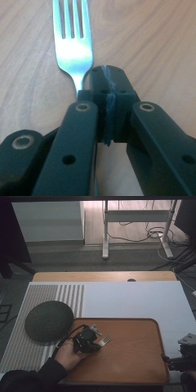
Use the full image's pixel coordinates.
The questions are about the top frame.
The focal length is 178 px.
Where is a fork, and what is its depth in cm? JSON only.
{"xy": [72, 45], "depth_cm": 11.2}
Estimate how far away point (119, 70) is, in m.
0.10
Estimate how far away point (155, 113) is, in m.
0.07
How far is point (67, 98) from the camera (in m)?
0.11
